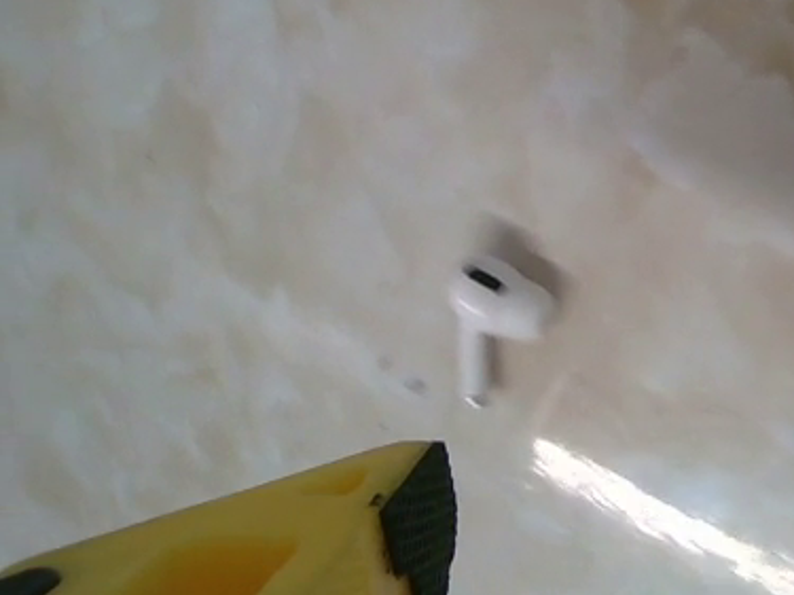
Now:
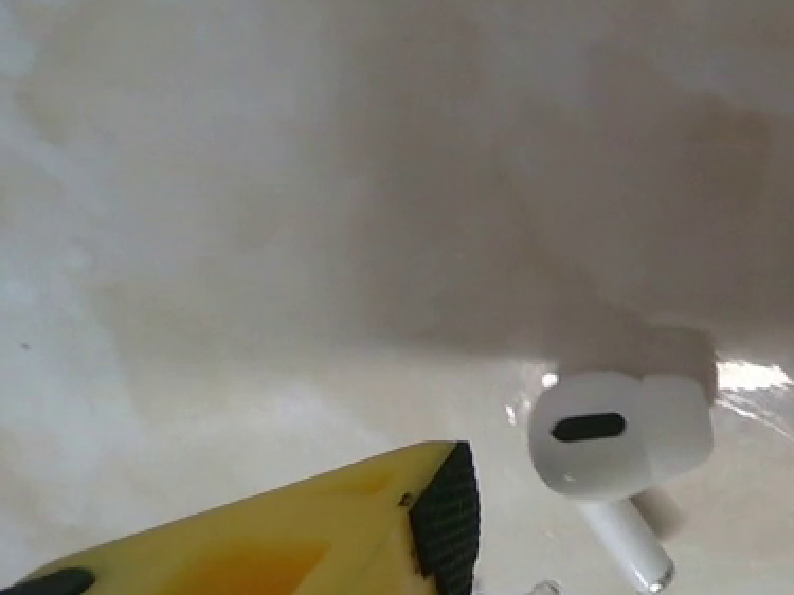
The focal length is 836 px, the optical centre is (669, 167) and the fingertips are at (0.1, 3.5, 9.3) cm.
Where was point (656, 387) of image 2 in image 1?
[531, 287]
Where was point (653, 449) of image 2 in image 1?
[508, 312]
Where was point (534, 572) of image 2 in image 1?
[416, 369]
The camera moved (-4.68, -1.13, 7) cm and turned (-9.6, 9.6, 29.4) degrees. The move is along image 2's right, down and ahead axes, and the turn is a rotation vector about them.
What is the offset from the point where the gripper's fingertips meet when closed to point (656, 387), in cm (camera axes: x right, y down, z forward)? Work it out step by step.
Match in image 1: (531, 287)
Lens distortion: small
With the camera's turn undone = (531, 287) rotated by (9.6, -9.6, -29.4) degrees = (435, 243)
Parallax in x = 435 − 656 = -221 px
Pixels from centre = 435 − 669 = -234 px
Depth = (focal length × move right − pixels from centre × move ahead) ÷ parallax = (836 × (-4.68) − (-234) × 7) ÷ (-221) = (-3912.48 − (-1638)) ÷ (-221) = -2274.48 ÷ (-221) = 10.3 cm
Right of the camera = (x − centre x) × depth ÷ focal length = (656 − 669) × 10.3 ÷ 836 = -0.2 cm
Down from the camera = (y − centre y) × depth ÷ focal length = (387 − 167) × 10.3 ÷ 836 = 2.7 cm
From the fingertips = (right, down, depth) − fingertips = (-0.2, 2.7, 10.3) − (0.1, 3.5, 9.3) = (-0.3, -0.8, 1.0) cm
Between the fingers? maybe
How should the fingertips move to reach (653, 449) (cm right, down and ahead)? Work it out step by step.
Match in image 1: (508, 312)
Lens distortion: small
With the camera's turn undone = (508, 312) rotated by (9.6, -9.6, -29.4) degrees = (428, 276)
Parallax in x = 428 − 653 = -225 px
Pixels from centre = 428 − 669 = -241 px
Depth = (focal length × move right − pixels from centre × move ahead) ÷ parallax = (836 × (-4.68) − (-241) × 7) ÷ (-225) = (-3912.48 − (-1687)) ÷ (-225) = -2225.48 ÷ (-225) = 9.9 cm
Right of the camera = (x − centre x) × depth ÷ focal length = (653 − 669) × 9.9 ÷ 836 = -0.2 cm
Down from the camera = (y − centre y) × depth ÷ focal length = (449 − 167) × 9.9 ÷ 836 = 3.3 cm
From the fingertips = (right, down, depth) − fingertips = (-0.2, 3.3, 9.9) − (0.1, 3.5, 9.3) = (-0.3, -0.2, 0.6) cm
Between the fingers? maybe
